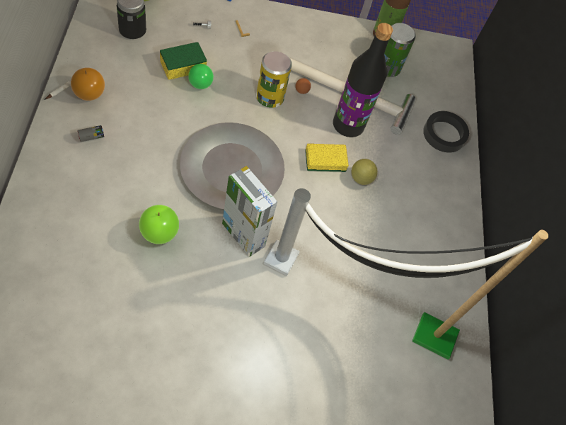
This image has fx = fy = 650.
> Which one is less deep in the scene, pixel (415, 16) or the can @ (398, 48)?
The can @ (398, 48)
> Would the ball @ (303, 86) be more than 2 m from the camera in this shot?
Nope
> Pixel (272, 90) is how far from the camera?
1.43 m
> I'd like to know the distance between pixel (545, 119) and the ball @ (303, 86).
0.54 m
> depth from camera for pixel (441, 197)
1.44 m
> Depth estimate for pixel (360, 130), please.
1.47 m
